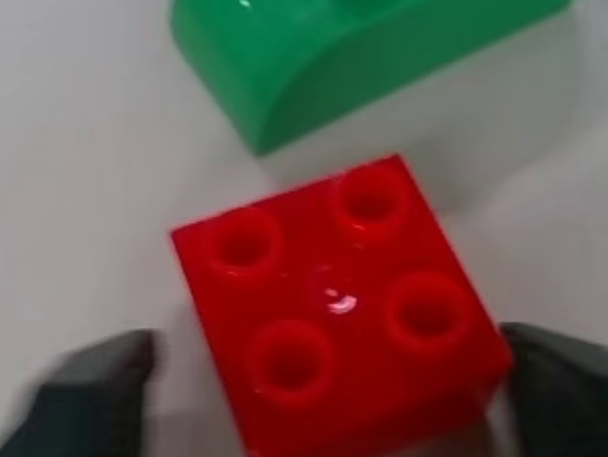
> Estimate, in the real 3D scene, the distance from the spot at (526, 192) to the spot at (431, 383).
[A] 132 mm
[B] 24 mm
[C] 43 mm
[D] 75 mm
C
> does the camera sit more than 200 mm from the spot at (574, 377)
[A] No
[B] Yes
A
> depth from camera for the spot at (200, 3)
[A] 32 mm
[B] 64 mm
[C] 127 mm
[D] 16 mm
C
> Is the spot at (186, 240) more distant from the camera than 44 mm?
[A] No
[B] Yes
B
> Less than 200 mm from the camera: is that where the spot at (95, 371) is?
[A] Yes
[B] No
A
> How far back from the lens is the spot at (385, 43)?
[A] 184 mm
[B] 122 mm
B
> How far into the scene is the spot at (526, 192), counting from the camera?
[A] 62 mm
[B] 437 mm
[C] 119 mm
[D] 228 mm
C
> How far does the spot at (431, 383) lie from the point of view of this shot?
[A] 41 mm
[B] 87 mm
B
